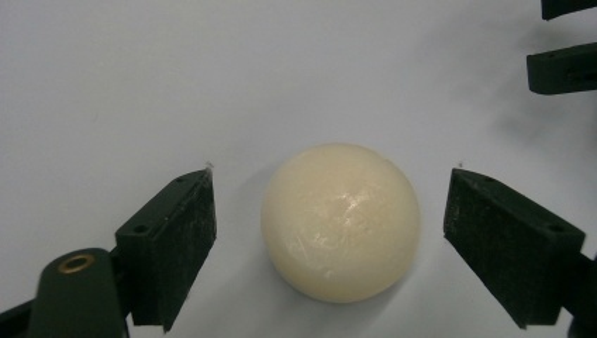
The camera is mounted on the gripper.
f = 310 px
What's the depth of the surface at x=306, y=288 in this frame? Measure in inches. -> 4.5 in from the camera.
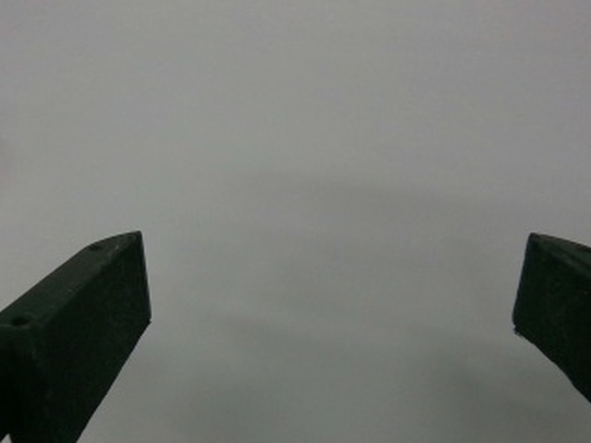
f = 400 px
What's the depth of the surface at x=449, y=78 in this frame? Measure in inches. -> 7.8 in from the camera.
